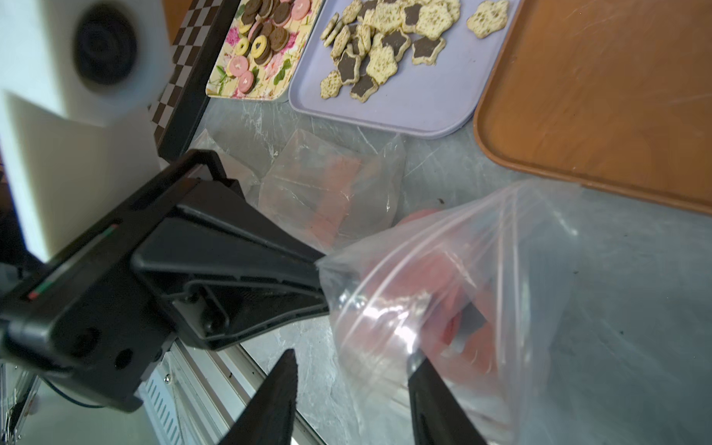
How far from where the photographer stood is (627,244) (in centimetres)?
14.6

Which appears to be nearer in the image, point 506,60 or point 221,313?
point 221,313

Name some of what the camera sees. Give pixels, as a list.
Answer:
- clear ziploc bag (450, 293)

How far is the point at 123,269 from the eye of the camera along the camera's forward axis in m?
0.086

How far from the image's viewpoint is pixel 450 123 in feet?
0.689

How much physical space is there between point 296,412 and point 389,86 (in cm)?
29.1

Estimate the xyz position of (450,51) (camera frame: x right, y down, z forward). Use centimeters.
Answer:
(8.2, -13.9, 22.3)

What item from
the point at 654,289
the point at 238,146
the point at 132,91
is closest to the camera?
the point at 132,91

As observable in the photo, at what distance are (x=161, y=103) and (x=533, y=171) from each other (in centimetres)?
57.0

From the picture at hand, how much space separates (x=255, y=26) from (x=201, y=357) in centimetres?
42.0

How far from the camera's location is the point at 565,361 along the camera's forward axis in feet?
0.489

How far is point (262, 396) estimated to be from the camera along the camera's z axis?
2.84 inches

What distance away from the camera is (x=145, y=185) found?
0.377 feet

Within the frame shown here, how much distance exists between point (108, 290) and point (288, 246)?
0.058m

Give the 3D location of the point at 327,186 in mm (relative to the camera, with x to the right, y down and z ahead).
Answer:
(-29, -35, 263)

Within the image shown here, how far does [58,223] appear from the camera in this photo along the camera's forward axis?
85mm

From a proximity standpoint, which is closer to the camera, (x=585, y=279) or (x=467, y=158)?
(x=585, y=279)

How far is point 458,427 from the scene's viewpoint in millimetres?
63
